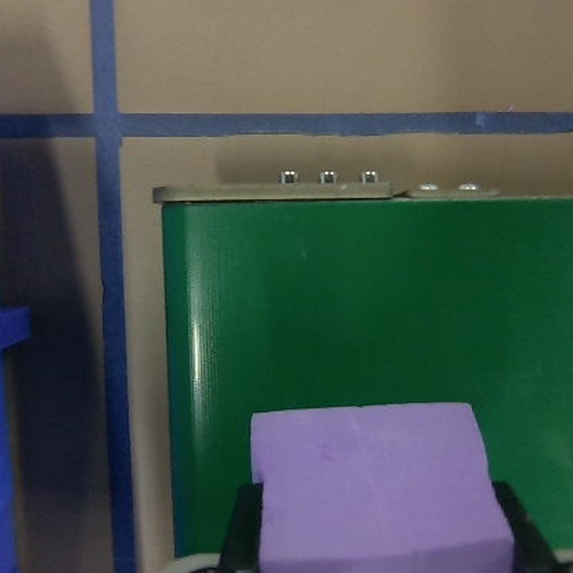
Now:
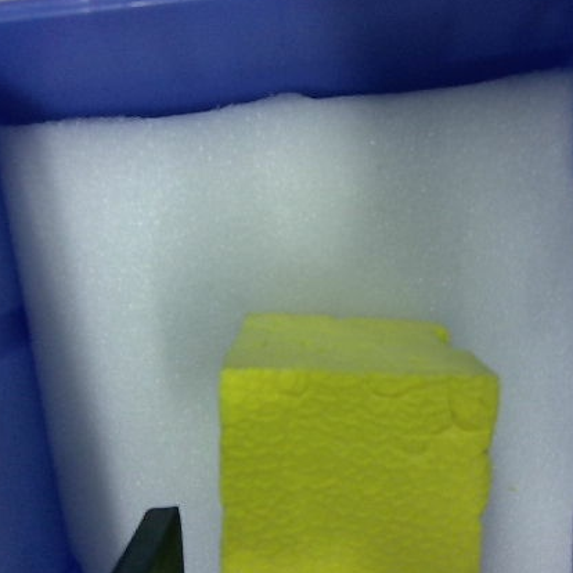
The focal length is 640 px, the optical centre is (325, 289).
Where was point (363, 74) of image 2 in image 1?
out of view
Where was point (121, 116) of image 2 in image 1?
out of view
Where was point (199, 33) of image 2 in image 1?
out of view
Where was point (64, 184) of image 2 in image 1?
out of view
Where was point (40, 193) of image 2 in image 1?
out of view
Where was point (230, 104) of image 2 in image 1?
out of view
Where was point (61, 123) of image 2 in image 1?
out of view
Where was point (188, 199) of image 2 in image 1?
out of view
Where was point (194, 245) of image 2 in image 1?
out of view
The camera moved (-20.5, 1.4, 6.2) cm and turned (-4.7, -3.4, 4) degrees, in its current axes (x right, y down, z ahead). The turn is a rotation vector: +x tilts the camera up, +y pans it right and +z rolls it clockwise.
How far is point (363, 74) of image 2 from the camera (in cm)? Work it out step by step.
Same point in image 1: out of view, so can't triangulate
Estimated depth ~ 18.1 cm
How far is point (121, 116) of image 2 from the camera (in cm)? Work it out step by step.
Same point in image 1: out of view, so can't triangulate
Estimated depth ~ 18.5 cm
